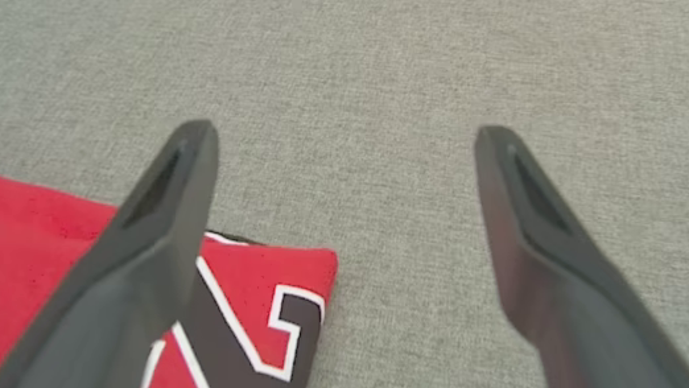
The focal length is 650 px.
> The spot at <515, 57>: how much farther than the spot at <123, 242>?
217 millimetres.
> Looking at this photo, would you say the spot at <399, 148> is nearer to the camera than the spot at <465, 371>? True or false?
False.
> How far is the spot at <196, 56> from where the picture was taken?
313 millimetres.
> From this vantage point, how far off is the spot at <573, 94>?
285 millimetres.
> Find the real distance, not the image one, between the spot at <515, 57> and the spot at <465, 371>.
152 millimetres.
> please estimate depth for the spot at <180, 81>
302 millimetres.
